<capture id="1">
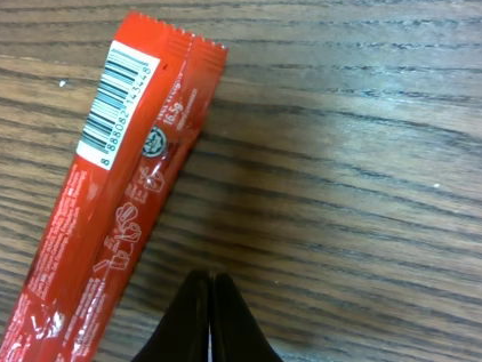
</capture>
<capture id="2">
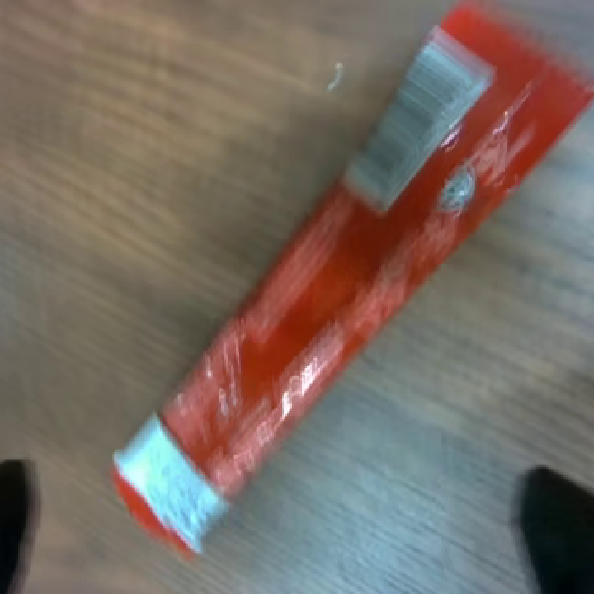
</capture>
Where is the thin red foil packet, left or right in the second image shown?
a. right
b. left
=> a. right
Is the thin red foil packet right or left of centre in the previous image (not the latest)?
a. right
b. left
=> b. left
